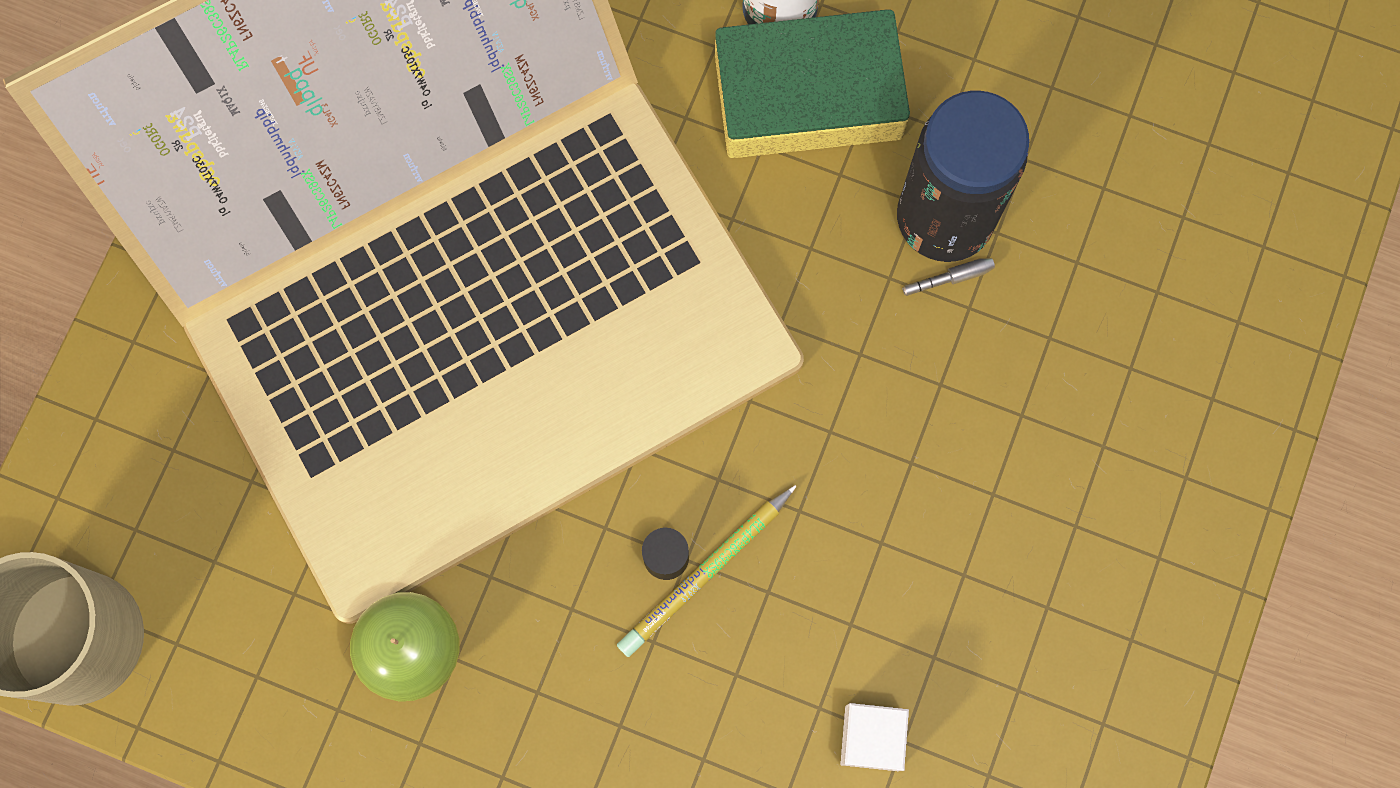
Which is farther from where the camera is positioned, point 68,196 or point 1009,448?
point 68,196

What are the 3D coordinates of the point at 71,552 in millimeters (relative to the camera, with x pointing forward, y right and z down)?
(1003, -368, 93)

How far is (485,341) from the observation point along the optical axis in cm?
101.8

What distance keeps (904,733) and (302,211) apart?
460 mm

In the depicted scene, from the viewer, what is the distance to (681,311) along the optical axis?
102.3 centimetres

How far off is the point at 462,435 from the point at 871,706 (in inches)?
11.17

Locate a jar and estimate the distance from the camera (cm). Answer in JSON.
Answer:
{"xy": [962, 175], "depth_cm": 91.6}

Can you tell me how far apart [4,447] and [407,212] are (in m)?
0.833

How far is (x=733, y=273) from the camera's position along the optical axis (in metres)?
1.029

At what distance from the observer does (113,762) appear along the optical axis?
1.611m

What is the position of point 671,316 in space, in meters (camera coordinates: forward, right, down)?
(1.023, -0.017, -0.046)

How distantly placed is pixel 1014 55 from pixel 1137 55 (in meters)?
0.077

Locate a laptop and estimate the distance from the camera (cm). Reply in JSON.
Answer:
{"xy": [414, 257], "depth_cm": 103.1}

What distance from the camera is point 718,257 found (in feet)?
3.382

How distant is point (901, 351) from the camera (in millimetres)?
1030

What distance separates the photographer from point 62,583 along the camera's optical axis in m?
0.995

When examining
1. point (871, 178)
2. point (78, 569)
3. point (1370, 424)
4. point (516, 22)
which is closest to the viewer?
point (78, 569)

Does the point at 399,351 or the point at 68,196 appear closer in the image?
the point at 399,351

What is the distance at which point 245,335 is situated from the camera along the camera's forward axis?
1.020m
